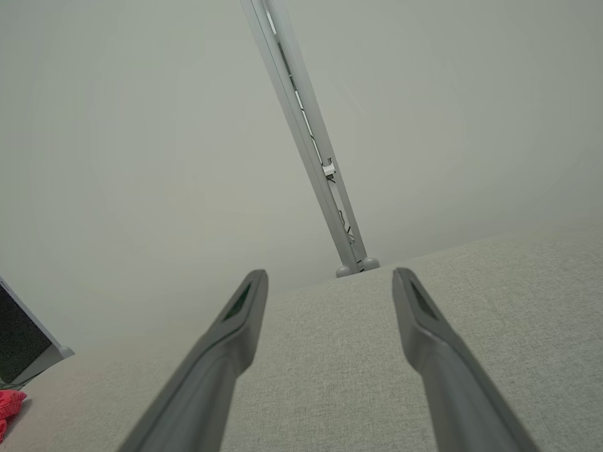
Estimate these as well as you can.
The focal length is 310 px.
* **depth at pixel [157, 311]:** 914 millimeters.
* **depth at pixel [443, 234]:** 715 millimeters.
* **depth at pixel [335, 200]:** 732 millimeters.
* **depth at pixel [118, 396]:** 396 millimeters.
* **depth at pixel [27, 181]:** 812 millimeters.
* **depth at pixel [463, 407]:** 58 millimeters.
